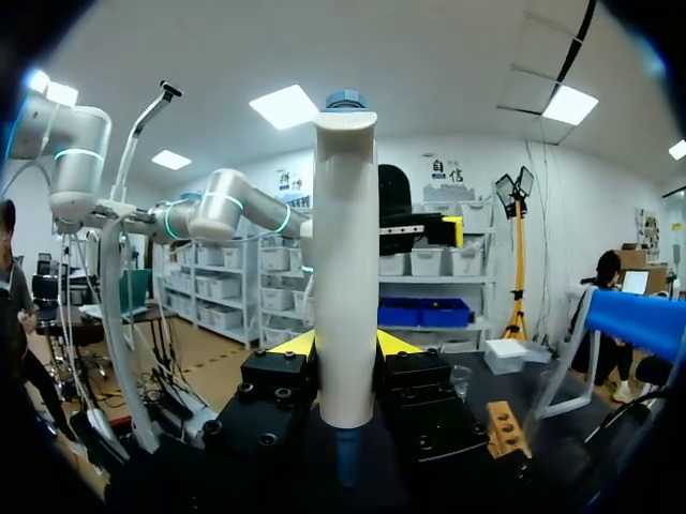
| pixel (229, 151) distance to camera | 2.84 metres |
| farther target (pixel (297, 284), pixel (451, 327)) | Pixel (297, 284) |
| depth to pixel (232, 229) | 0.52 metres |
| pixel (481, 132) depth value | 2.10 metres |
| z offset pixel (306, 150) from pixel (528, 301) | 1.00 metres |
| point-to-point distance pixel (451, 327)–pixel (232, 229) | 1.75 metres |
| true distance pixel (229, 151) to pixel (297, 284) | 2.23 metres |
